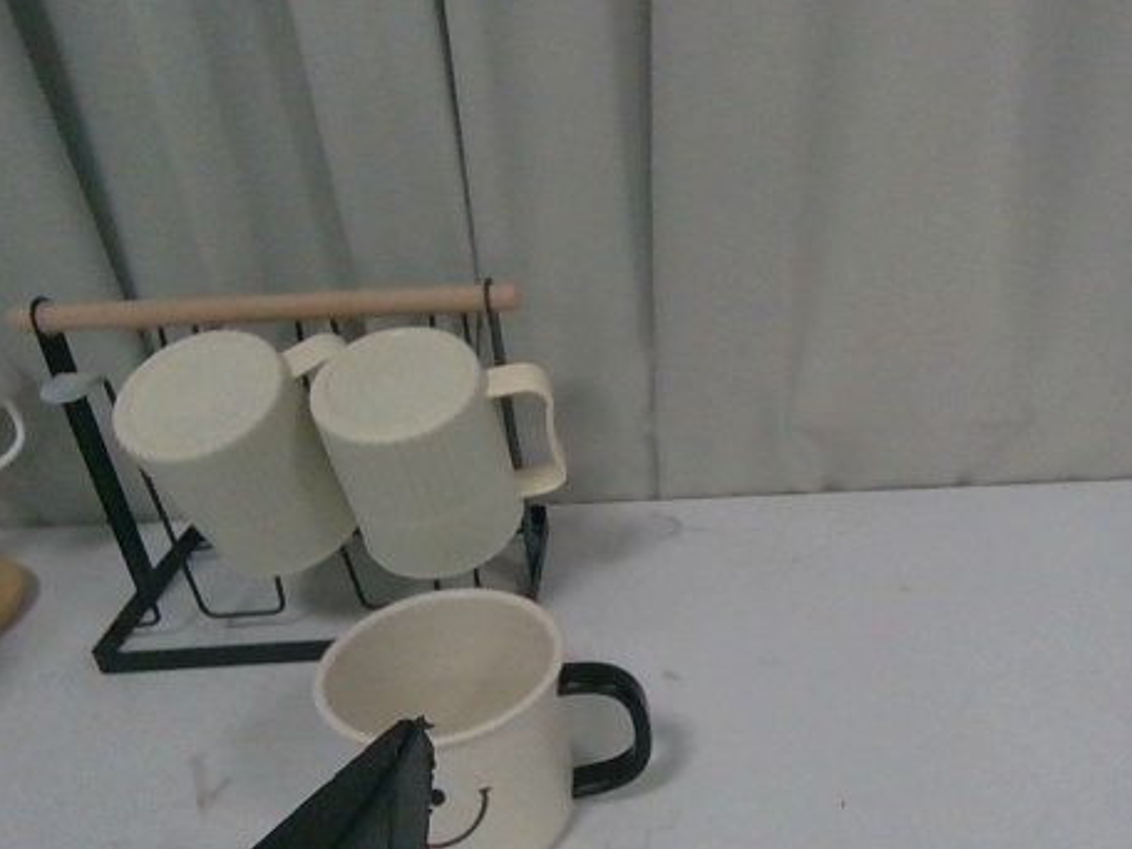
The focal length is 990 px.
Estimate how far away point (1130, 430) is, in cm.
63.2
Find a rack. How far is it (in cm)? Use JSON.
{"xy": [472, 304], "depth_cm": 48.1}
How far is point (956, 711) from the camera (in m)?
0.48
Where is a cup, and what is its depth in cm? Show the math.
Position in the image: (467, 664)
Endpoints: (413, 599), (565, 828)
Size in the image = √((565 − 413)² + (828 − 599)²) = 275 px
Actual size ≈ 11.6 cm
Depth = focal length × actual size ÷ size in the image = 990 × 11.6 ÷ 275 = 41.8 cm
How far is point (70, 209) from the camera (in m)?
0.51
